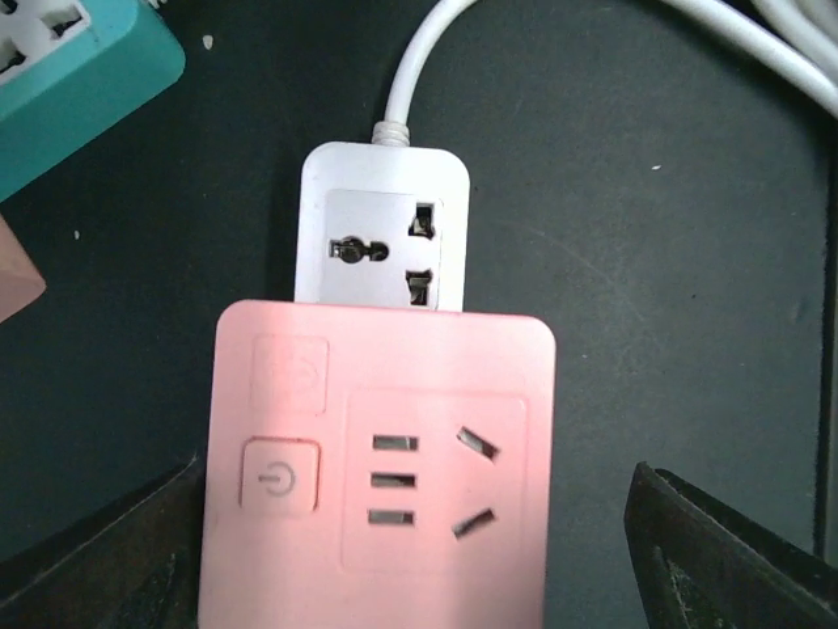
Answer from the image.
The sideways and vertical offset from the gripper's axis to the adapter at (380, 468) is 7 mm to the left and 10 mm up.
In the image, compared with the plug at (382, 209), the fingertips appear lower.
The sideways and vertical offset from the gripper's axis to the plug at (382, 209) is 13 mm to the left and 36 mm up.
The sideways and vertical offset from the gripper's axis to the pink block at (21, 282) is 100 mm to the left and 25 mm up.
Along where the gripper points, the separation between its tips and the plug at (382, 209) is 74 mm.
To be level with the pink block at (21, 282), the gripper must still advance 43 mm.
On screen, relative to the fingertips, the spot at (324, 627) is lower.
